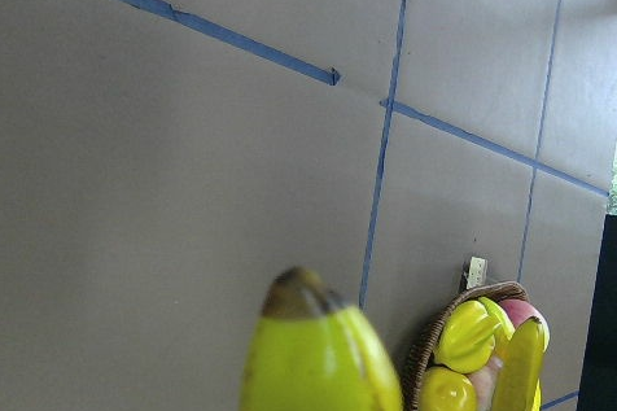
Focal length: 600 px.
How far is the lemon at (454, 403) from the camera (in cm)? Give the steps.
True span ≈ 6.4 cm
Edges: (419, 403), (476, 403)
Apparent span = 476 - 419 = 57 px
Distance from the camera = focal length · true span / apparent span = 600 · 6.4 / 57 = 67.4 cm
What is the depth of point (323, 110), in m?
0.528
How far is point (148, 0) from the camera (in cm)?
38.8
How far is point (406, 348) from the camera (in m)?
0.678
